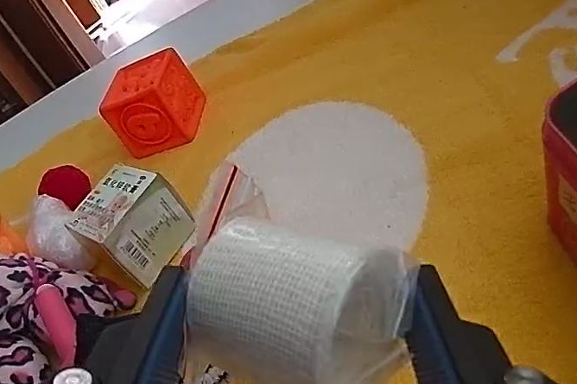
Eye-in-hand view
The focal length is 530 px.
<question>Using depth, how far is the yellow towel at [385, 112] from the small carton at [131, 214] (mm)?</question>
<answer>155 millimeters</answer>
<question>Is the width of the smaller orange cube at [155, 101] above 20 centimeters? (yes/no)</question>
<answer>No</answer>
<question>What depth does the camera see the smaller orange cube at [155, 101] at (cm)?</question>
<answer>35.5 centimeters</answer>
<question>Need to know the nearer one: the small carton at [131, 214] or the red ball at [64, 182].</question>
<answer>The small carton</answer>
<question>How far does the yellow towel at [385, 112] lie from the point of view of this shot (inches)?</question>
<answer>12.1 inches</answer>
